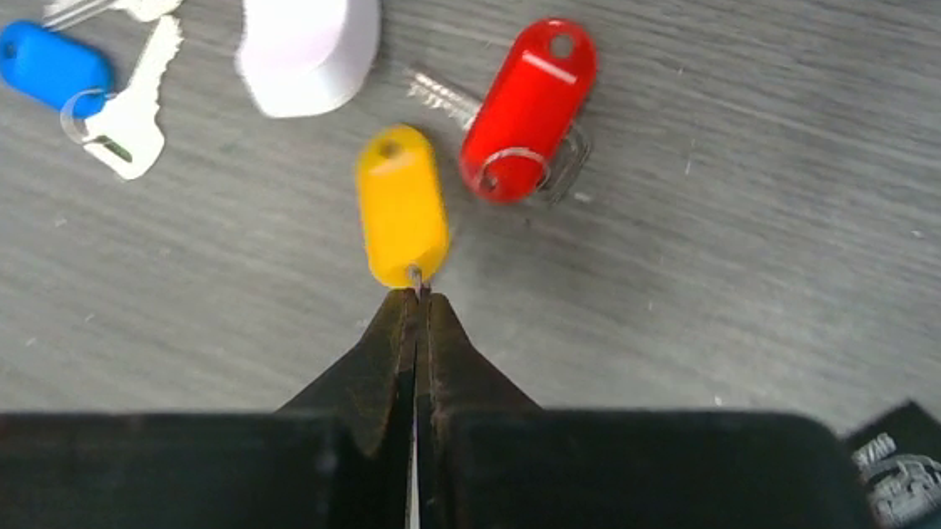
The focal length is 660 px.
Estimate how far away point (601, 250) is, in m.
0.17
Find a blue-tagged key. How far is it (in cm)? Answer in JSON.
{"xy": [42, 64], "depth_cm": 20.8}
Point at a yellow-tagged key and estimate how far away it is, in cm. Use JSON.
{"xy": [399, 198], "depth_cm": 16.5}
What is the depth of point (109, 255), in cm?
22.5
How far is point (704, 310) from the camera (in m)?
0.17
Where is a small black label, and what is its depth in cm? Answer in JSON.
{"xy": [913, 466], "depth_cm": 15.7}
